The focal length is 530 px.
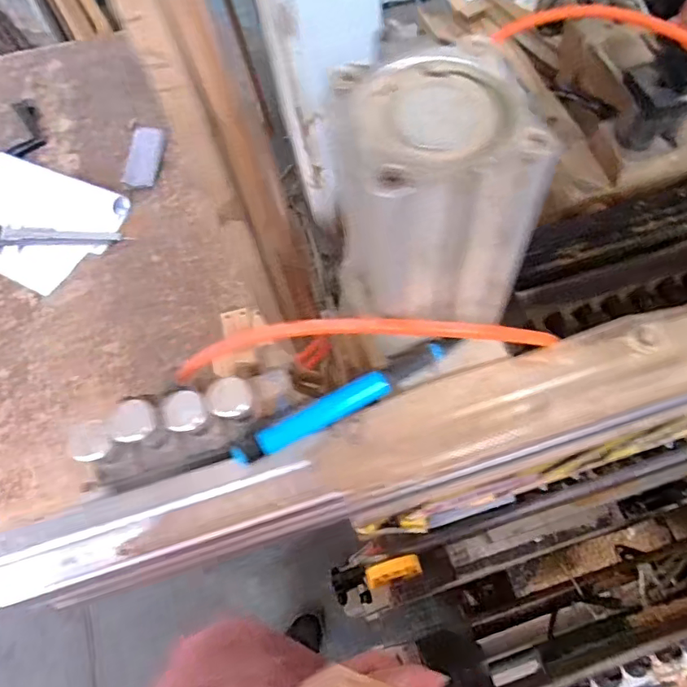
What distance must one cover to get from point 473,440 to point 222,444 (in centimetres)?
12.1

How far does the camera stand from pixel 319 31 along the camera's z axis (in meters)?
0.596

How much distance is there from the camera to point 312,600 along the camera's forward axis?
126.8 centimetres

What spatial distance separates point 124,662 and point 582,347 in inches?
53.57

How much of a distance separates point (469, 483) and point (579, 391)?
12.6 centimetres

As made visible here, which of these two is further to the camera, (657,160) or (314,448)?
(657,160)

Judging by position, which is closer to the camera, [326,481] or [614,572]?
[326,481]

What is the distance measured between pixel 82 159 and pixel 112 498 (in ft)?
3.482

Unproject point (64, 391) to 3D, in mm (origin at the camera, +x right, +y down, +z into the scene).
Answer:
(-447, 79, 891)

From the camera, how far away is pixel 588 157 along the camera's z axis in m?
0.568

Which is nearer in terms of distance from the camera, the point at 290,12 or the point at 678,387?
the point at 678,387

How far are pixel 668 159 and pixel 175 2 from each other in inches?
19.37

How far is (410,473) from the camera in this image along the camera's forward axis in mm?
250

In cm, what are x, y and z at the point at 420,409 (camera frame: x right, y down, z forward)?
(3.8, 3.3, 25.7)

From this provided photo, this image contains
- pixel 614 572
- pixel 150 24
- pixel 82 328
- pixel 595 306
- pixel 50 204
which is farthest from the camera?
pixel 50 204

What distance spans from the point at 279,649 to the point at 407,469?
0.523m

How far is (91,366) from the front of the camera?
91.6 cm

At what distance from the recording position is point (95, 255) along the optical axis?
102.0 cm

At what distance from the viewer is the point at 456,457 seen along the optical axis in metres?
0.251

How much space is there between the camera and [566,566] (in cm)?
121.9

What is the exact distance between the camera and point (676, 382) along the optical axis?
25.8 centimetres

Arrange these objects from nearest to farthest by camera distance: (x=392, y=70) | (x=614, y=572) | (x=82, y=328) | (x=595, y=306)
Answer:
(x=392, y=70), (x=595, y=306), (x=614, y=572), (x=82, y=328)

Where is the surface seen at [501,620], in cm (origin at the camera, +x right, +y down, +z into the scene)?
(24.7, 43.3, 80.3)
